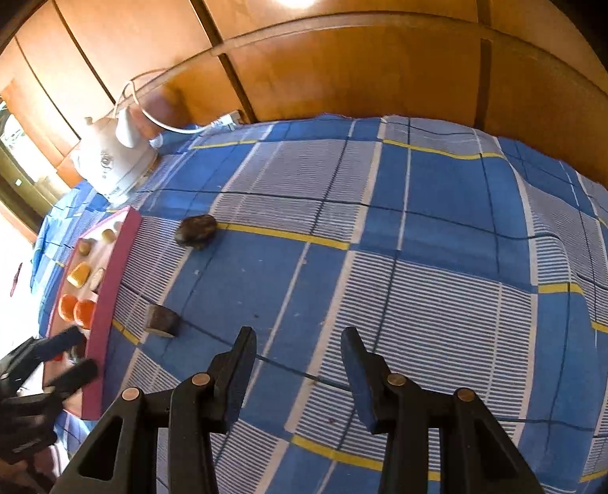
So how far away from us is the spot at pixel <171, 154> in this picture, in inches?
17.0 inches
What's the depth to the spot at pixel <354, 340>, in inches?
4.0 inches
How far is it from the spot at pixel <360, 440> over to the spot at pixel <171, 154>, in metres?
0.548 metres
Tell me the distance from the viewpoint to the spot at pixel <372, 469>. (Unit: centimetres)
10.4 centimetres
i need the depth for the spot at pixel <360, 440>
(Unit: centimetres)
12.0 centimetres
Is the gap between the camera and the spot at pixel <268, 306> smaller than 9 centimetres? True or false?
false
